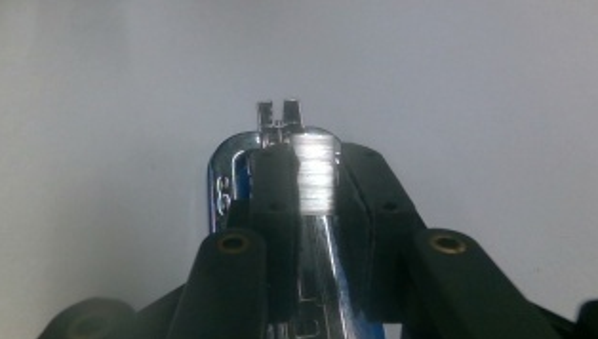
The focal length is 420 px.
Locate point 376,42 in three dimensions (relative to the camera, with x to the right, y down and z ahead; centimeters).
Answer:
(3.9, -6.5, 21.2)

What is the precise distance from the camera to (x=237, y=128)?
18.2 cm

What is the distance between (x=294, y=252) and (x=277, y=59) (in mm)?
145

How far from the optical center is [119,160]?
6.77 inches

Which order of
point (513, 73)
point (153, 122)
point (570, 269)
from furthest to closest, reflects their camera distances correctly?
point (513, 73), point (153, 122), point (570, 269)

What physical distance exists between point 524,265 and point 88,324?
15.5 cm

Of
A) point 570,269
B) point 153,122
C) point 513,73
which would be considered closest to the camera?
point 570,269

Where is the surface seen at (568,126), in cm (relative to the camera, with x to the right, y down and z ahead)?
(12.2, -2.0, 19.2)

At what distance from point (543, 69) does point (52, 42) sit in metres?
0.247

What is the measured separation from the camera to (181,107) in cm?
18.7

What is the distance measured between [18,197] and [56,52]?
7.9 centimetres

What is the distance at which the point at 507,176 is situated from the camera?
0.587ft

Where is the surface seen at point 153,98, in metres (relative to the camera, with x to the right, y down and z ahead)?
(-0.068, -0.033, 0.188)

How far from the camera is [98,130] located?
17.8cm

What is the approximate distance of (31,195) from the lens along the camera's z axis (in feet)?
0.533

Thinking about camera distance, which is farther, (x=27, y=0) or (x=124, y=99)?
(x=27, y=0)

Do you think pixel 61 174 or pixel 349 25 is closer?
pixel 61 174

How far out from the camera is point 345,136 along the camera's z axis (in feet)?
0.604

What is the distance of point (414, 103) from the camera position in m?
0.195

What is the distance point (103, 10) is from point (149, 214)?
12.4 centimetres

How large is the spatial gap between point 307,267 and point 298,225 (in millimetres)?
19

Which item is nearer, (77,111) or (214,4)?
(77,111)

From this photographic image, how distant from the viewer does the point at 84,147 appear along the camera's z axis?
0.571 ft
